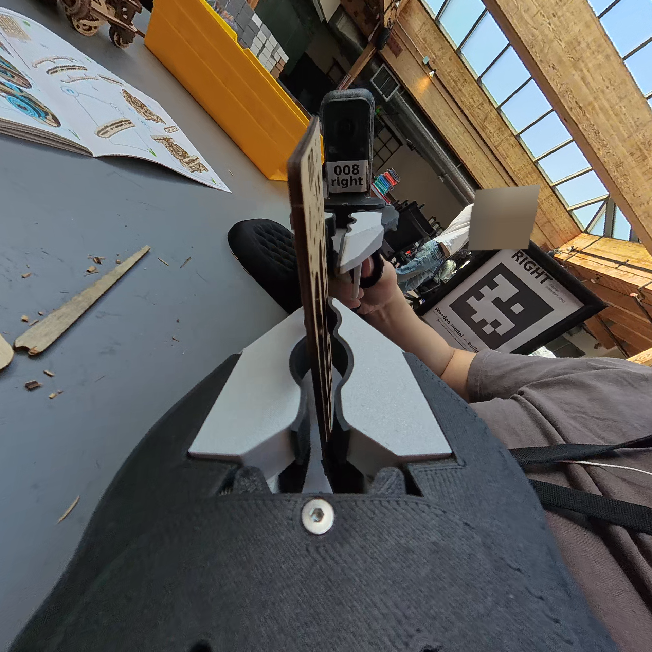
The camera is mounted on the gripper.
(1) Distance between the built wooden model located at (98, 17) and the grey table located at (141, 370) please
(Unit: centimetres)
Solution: 37.7 cm
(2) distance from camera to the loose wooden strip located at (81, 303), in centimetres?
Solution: 12.5 cm
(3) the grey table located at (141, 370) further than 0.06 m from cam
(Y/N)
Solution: Y
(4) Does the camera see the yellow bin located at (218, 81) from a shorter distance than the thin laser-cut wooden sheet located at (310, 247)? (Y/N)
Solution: N
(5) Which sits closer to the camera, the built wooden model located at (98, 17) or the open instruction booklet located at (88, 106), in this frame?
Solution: The open instruction booklet
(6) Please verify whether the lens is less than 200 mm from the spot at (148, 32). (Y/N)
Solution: N
